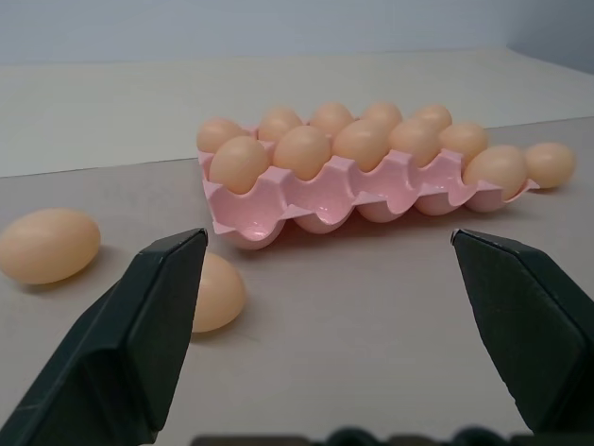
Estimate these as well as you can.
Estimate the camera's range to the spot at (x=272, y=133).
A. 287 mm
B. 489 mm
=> A
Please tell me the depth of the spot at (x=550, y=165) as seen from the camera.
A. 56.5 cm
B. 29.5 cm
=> B
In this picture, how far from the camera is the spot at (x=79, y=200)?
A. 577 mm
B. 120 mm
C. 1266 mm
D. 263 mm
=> D
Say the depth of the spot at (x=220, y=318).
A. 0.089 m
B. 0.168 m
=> B
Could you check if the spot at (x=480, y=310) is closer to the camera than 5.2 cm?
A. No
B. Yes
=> A
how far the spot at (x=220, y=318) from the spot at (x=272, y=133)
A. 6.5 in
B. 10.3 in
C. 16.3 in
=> A
